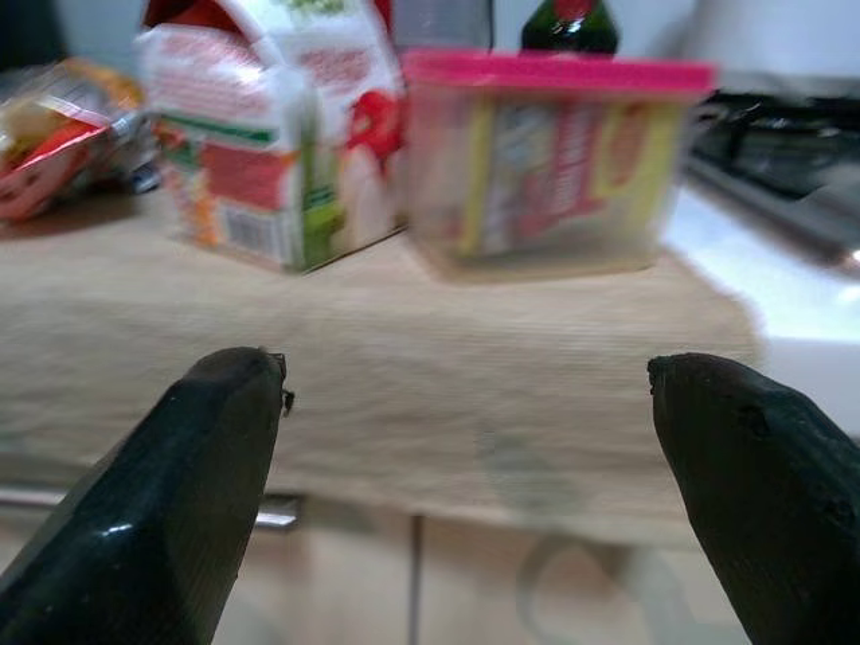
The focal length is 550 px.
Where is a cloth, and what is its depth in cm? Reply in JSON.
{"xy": [488, 402], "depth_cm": 15.1}
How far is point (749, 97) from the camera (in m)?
0.445
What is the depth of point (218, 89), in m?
0.146
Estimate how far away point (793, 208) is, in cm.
22.8
